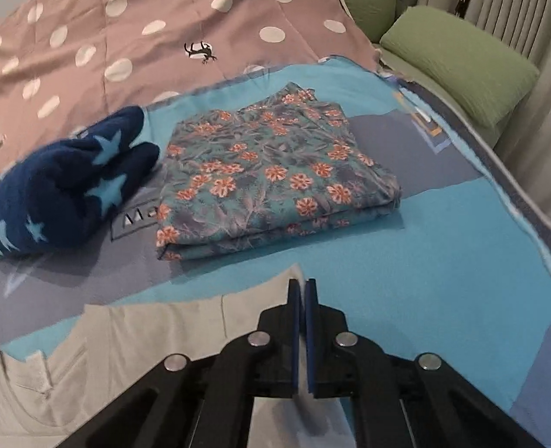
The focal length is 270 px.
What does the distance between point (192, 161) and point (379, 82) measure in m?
0.412

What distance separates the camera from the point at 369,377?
0.199 ft

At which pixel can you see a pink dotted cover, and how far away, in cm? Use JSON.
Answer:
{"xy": [147, 27], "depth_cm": 52.1}

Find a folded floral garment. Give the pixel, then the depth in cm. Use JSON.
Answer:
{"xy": [269, 172], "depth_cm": 22.9}

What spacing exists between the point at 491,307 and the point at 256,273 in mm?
233

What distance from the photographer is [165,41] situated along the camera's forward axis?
0.512 metres

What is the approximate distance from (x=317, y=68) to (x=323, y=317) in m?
0.542

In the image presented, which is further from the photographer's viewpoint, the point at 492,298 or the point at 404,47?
the point at 404,47

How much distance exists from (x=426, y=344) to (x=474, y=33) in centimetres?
89.9

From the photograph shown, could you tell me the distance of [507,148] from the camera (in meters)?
0.723

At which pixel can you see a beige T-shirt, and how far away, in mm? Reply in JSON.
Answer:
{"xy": [133, 355], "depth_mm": 161}

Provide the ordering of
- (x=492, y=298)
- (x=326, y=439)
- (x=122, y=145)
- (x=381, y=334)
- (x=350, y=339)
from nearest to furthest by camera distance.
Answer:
(x=350, y=339)
(x=326, y=439)
(x=381, y=334)
(x=492, y=298)
(x=122, y=145)

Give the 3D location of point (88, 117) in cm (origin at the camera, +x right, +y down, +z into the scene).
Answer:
(-39.1, -21.2, 42.2)

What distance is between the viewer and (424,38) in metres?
0.627

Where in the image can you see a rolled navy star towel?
(64,189)

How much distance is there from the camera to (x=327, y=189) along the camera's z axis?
0.218 m

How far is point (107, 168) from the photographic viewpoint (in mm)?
253

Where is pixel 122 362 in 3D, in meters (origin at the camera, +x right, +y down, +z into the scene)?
(-0.116, 0.102, 0.157)

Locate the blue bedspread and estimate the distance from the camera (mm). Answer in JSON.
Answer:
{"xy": [431, 255], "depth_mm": 225}

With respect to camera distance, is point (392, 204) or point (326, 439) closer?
point (326, 439)

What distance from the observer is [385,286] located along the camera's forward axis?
0.201 m

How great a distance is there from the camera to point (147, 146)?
30.5cm
